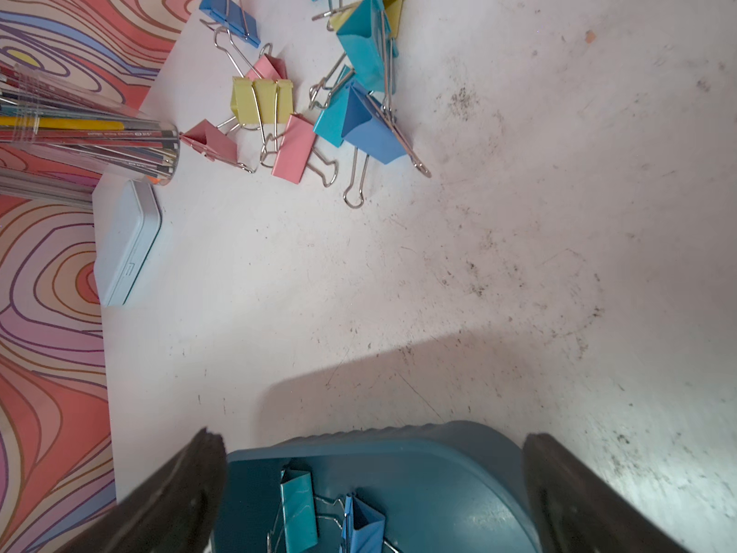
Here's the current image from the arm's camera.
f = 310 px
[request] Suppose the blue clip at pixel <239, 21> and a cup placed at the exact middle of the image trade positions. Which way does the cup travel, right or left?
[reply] Left
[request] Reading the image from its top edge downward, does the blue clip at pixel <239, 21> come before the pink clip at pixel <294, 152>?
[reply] Yes
